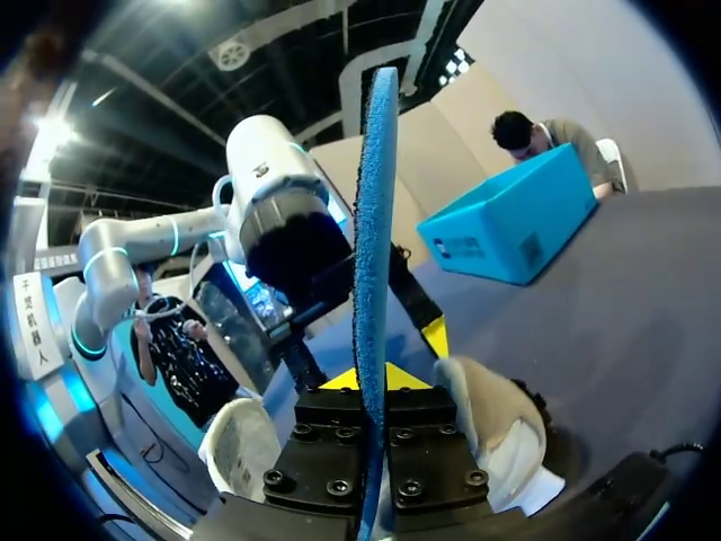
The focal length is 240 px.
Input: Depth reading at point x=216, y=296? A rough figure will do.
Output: 2.1 meters
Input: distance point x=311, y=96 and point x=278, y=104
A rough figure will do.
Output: 0.7 meters
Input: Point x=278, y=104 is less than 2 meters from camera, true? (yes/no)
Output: No
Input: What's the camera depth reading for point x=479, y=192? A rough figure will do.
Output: 0.7 meters
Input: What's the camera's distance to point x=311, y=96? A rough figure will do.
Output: 3.7 meters
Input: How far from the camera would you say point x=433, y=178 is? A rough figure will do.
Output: 2.2 meters
